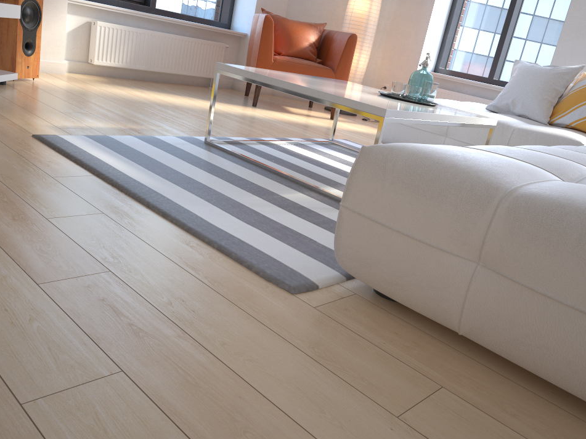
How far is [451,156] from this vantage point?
4.53 ft

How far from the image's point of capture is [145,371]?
102cm

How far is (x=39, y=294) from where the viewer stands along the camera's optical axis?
1200 millimetres

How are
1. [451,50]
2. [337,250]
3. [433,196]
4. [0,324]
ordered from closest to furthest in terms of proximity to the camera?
1. [0,324]
2. [433,196]
3. [337,250]
4. [451,50]

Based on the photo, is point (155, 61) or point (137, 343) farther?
point (155, 61)

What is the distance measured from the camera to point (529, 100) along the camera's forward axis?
378 centimetres

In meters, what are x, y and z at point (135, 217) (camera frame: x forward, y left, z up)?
(1.75, 0.51, 0.01)

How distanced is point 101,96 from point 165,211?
7.58 ft

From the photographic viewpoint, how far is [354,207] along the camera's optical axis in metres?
1.46

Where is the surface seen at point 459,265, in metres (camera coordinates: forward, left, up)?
(1.28, -0.39, -0.11)

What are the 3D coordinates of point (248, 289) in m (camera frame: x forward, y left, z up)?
(1.42, 0.12, -0.18)

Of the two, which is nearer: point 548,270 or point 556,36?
point 548,270

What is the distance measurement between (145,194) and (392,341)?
1057mm

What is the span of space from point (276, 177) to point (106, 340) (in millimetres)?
1560

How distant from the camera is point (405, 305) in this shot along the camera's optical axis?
1.41 metres

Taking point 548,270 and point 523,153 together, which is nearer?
point 548,270

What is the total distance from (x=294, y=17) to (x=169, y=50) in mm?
1567

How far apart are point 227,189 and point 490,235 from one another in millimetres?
1219

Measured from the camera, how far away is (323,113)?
5475mm

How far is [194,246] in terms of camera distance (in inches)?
63.7

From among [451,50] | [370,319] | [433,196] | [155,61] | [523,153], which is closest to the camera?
[433,196]

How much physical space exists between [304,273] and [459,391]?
55 cm

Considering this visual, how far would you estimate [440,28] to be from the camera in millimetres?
5729
